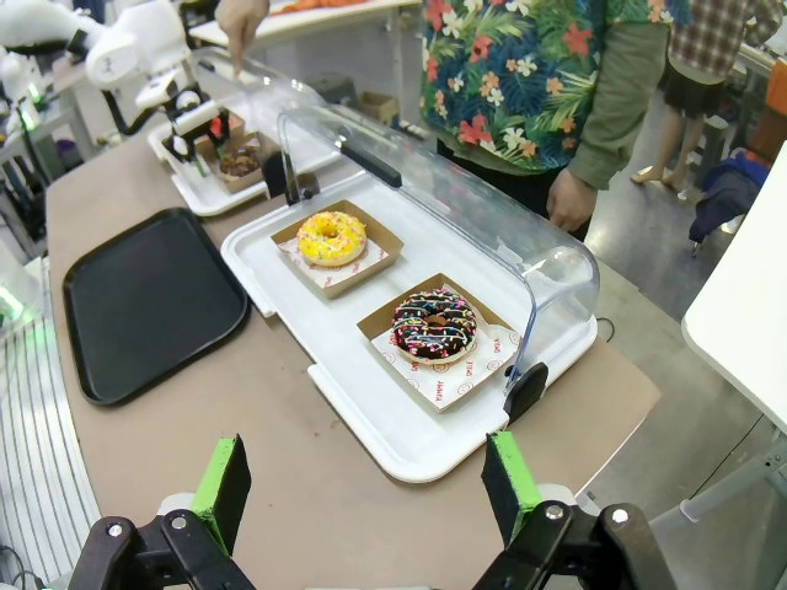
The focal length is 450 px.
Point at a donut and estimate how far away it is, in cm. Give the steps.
Location: (435, 326)
Endpoints: (395, 335), (474, 319)
Apparent size = √((474 − 395)² + (335 − 319)²) = 81 px
Actual size ≈ 8.8 cm
Depth = focal length × actual size ÷ apparent size = 450 × 8.8 ÷ 81 = 48.9 cm
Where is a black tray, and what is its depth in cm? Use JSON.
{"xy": [154, 298], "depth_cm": 57.3}
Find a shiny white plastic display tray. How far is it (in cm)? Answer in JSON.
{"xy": [416, 443], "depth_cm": 42.3}
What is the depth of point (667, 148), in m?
1.806
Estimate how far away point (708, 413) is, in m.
1.132
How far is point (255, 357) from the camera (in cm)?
50.2
